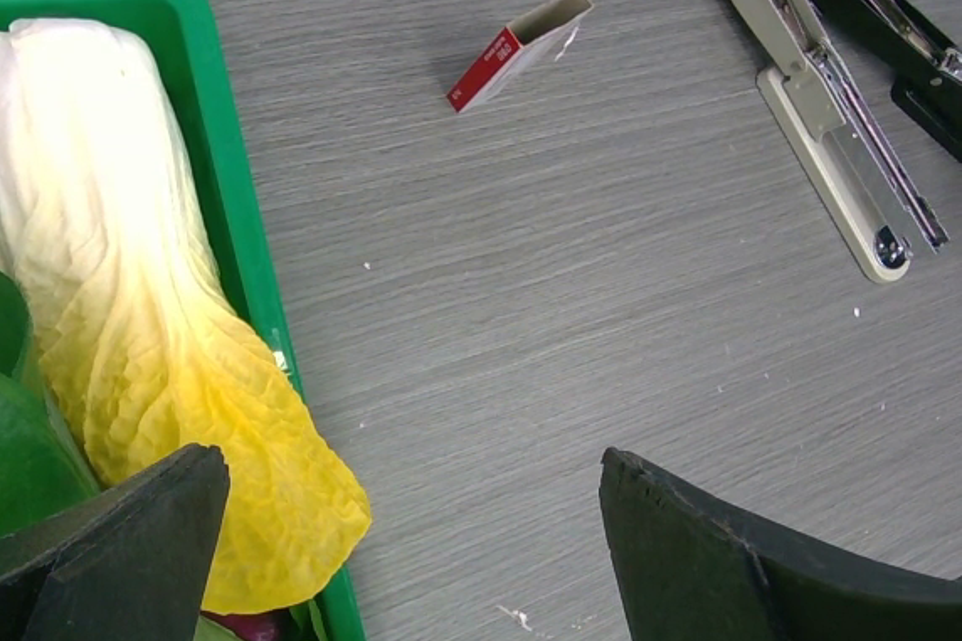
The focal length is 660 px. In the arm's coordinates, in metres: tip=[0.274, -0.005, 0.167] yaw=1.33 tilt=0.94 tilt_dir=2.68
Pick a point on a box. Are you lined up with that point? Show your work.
Box: pixel (527, 39)
Where the gripper would land if lowered vertically: (313, 431)
Error right in the image ≈ 0.074 m
Error up in the image ≈ 0.158 m
Image right, in the arm's axes = (cos(yaw), sin(yaw)) = (cos(1.33), sin(1.33)) = (0.238, 0.971)
Image up, in the arm's axes = (-sin(yaw), cos(yaw)) = (-0.971, 0.238)
Move = error right × image right + error up × image up = 0.074 × (0.238, 0.971) + 0.158 × (-0.971, 0.238) = (-0.136, 0.109) m
Target = tip + move = (0.274, -0.005) + (-0.136, 0.109) = (0.138, 0.104) m
Distance to move = √((-0.136)² + 0.109²) = 0.174 m
Lined up (within 0.02 m)? 0.174 ≥ 0.02, so no
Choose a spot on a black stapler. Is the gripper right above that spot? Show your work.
Black stapler: pixel (863, 5)
Where the gripper would land if lowered vertically: (313, 431)
Error right in the image ≈ 0.306 m
Error up in the image ≈ 0.238 m
Image right, in the arm's axes = (cos(yaw), sin(yaw)) = (cos(1.33), sin(1.33)) = (0.238, 0.971)
Image up, in the arm's axes = (-sin(yaw), cos(yaw)) = (-0.971, 0.238)
Move = error right × image right + error up × image up = 0.306 × (0.238, 0.971) + 0.238 × (-0.971, 0.238) = (-0.158, 0.354) m
Target = tip + move = (0.274, -0.005) + (-0.158, 0.354) = (0.116, 0.349) m
Distance to move = √((-0.158)² + 0.354²) = 0.388 m
Lined up (within 0.02 m)? 0.388 ≥ 0.02, so no
